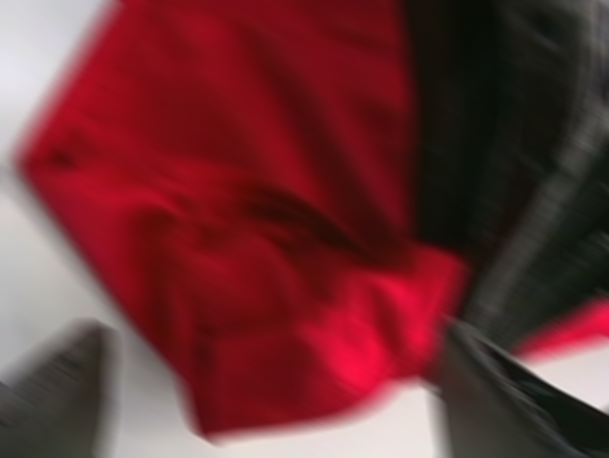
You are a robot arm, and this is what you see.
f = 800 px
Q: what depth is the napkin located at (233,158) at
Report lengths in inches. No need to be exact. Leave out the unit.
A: 8
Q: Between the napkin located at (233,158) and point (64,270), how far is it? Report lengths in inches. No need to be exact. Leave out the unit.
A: 2
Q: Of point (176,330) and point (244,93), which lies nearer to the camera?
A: point (176,330)
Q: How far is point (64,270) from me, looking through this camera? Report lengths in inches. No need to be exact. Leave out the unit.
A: 7
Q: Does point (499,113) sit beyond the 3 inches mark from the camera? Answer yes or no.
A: Yes
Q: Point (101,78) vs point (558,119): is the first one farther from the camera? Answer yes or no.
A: Yes
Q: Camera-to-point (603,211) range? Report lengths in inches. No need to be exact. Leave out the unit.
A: 7
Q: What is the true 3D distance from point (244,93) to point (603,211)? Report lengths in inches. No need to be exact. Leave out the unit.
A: 4
